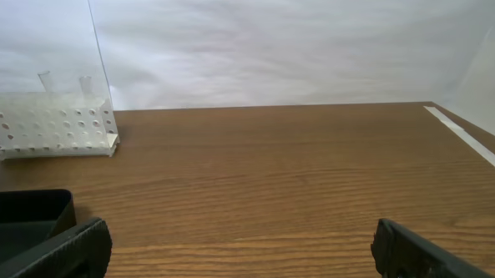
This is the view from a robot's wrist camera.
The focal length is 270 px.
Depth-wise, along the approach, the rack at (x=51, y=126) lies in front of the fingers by 0.287 meters.
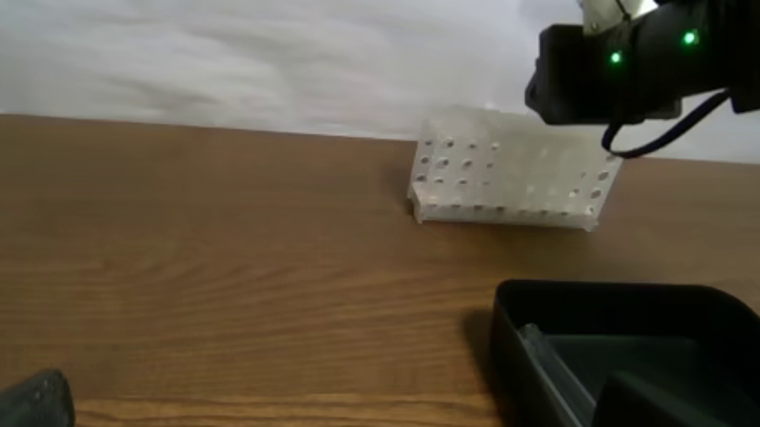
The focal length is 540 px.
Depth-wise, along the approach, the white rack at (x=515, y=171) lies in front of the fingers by 0.382 meters.
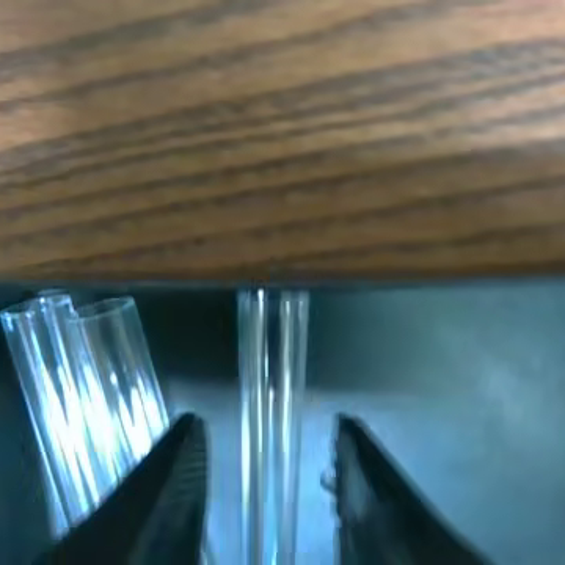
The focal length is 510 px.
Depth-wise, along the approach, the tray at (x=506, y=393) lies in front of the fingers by 0.036 meters.
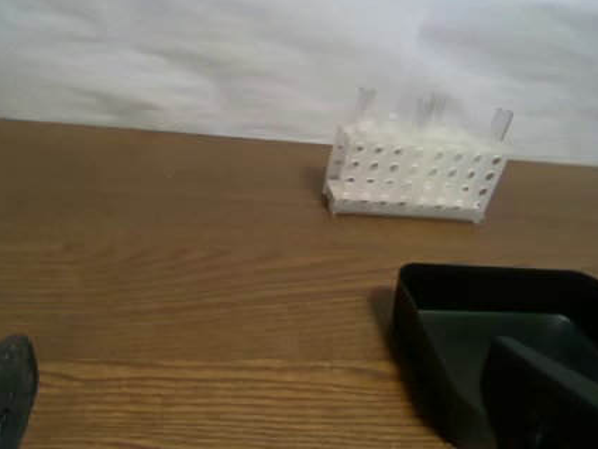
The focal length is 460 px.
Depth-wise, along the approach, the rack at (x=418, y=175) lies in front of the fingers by 0.382 meters.
